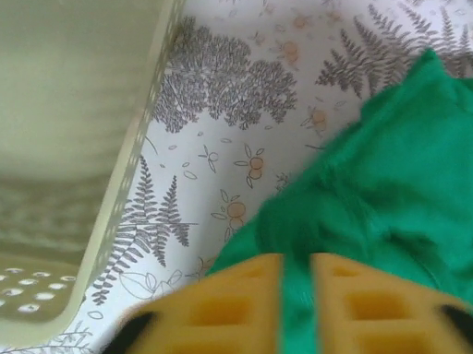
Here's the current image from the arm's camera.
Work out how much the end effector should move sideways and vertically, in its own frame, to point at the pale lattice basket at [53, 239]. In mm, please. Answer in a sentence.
To line the gripper up with the pale lattice basket at [53, 239] in its own frame, it should move 157 millimeters left and 88 millimeters down.
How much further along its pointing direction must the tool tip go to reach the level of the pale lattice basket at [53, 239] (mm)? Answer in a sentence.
Moving straight along its axis, the tool tip reaches the level of the pale lattice basket at [53, 239] after 109 millimeters.
